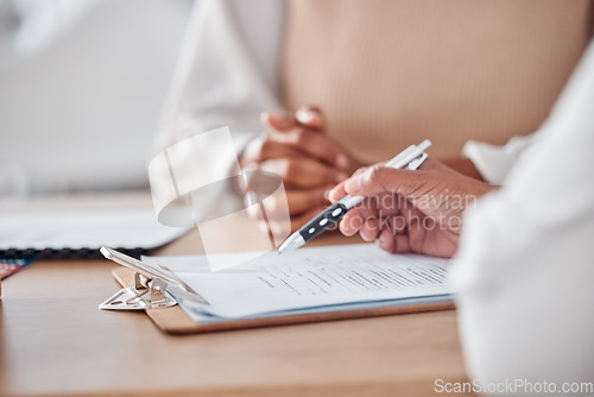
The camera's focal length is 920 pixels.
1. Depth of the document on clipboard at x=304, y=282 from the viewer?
Roughly 67.6 cm.
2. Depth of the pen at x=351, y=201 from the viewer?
Roughly 73.5 cm.
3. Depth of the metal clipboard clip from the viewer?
Roughly 67.3 cm.
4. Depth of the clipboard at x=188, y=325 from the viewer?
Roughly 59.5 cm.
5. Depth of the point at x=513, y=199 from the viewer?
Roughly 48.3 cm.
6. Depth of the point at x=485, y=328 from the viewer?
Roughly 49.2 cm.
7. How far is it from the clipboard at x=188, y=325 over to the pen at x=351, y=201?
Roughly 19.7 cm.
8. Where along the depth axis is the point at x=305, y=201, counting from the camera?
Roughly 89.6 cm.
